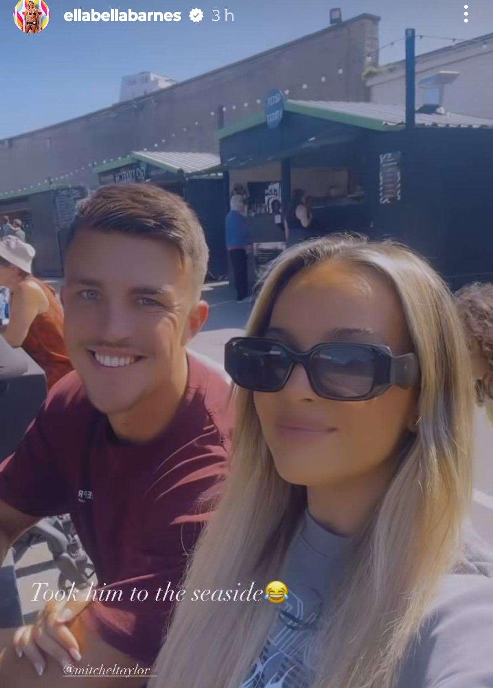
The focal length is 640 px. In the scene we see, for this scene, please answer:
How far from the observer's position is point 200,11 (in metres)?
1.01

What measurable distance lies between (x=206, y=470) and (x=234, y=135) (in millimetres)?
8145

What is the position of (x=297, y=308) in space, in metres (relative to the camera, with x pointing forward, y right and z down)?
(0.80, 0.06, -0.04)

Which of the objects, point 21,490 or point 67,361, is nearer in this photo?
point 21,490

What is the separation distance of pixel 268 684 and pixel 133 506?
0.36 m

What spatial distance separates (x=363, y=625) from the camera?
0.70m

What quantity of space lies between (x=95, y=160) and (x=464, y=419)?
10.6 feet

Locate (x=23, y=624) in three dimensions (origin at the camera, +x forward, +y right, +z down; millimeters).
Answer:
(1115, -389, 488)

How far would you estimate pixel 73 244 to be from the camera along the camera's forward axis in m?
1.05

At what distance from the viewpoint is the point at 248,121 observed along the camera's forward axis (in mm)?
8085

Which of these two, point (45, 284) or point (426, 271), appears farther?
point (45, 284)

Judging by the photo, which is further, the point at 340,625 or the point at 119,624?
the point at 119,624

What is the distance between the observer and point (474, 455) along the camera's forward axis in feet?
2.64

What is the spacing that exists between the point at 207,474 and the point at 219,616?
22cm

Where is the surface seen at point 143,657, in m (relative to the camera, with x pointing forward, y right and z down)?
(0.89, -0.14, 0.44)

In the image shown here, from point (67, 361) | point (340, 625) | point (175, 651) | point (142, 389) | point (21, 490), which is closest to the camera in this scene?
point (340, 625)

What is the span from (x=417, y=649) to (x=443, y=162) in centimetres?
662

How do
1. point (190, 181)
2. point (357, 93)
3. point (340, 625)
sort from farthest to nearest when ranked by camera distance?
point (357, 93)
point (190, 181)
point (340, 625)

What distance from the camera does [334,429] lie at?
75cm

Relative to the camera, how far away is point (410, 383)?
74cm

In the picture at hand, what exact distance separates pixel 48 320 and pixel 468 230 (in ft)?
18.6

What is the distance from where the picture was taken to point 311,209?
7.80m

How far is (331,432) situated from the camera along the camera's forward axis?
0.75 m
